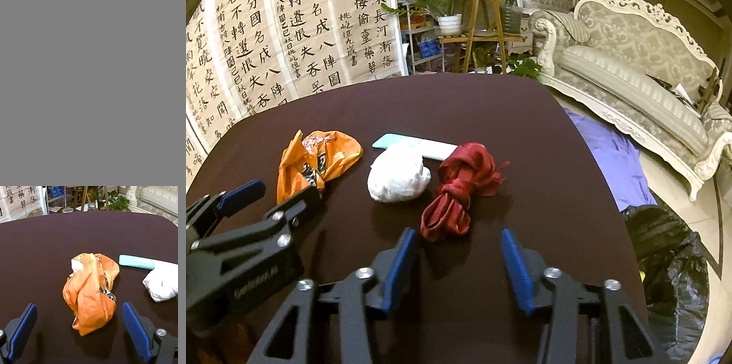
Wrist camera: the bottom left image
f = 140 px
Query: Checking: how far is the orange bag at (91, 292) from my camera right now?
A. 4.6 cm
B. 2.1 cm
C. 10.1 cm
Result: C
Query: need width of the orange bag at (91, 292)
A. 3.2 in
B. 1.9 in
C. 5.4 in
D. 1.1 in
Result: B
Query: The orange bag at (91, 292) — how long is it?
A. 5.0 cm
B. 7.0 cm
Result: B
